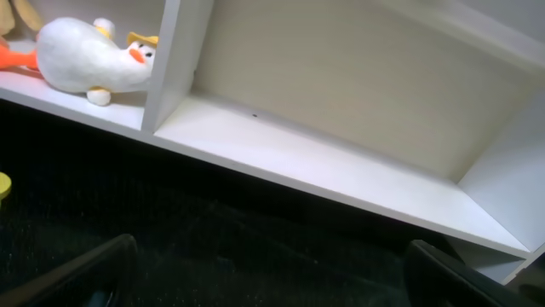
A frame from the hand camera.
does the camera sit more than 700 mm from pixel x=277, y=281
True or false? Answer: false
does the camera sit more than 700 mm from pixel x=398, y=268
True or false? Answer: false
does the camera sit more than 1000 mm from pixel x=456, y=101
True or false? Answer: false
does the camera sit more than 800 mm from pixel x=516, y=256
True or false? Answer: false
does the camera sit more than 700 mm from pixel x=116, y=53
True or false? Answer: false
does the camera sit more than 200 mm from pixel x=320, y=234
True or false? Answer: true
